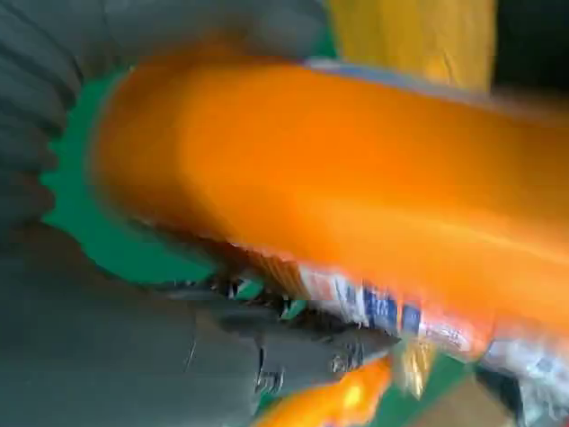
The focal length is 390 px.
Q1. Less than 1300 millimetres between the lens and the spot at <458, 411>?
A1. Yes

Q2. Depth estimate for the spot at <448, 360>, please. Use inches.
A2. Approximately 26.0 inches

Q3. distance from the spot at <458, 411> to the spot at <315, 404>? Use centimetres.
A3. Approximately 50.2 centimetres

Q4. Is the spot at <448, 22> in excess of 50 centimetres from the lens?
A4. No

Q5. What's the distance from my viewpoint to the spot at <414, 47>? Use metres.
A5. Approximately 0.254 metres

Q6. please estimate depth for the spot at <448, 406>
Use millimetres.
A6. Approximately 745 millimetres

